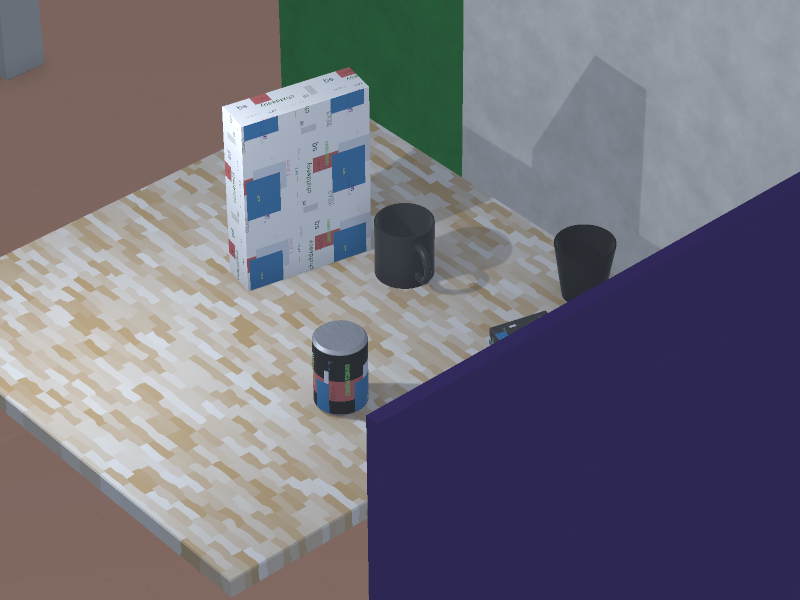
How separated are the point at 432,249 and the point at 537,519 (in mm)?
712

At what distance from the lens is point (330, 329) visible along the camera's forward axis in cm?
402.0

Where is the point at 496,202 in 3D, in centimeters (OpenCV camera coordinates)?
(14.1, -14.3, 443.4)

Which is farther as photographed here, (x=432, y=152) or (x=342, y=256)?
(x=432, y=152)

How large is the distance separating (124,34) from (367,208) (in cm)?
210.1

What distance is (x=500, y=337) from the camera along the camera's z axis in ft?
13.569

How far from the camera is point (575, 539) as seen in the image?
146.54 inches

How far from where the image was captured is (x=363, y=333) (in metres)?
4.013

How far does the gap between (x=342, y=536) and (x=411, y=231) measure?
90.0 centimetres

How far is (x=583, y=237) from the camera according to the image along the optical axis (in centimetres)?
424.8

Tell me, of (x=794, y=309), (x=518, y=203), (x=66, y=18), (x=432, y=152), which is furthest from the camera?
(x=66, y=18)

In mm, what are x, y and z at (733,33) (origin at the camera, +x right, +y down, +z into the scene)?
(475, -379, 4317)

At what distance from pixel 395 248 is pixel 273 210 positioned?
0.178 meters

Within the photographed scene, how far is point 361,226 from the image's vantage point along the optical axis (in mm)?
4309

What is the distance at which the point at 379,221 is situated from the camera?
14.022 ft

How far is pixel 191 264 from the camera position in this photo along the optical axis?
4318 millimetres

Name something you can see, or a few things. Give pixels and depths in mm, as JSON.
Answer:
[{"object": "can", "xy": [340, 367], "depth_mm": 3995}, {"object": "box", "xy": [297, 178], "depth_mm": 4198}]

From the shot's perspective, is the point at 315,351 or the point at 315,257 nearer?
the point at 315,351
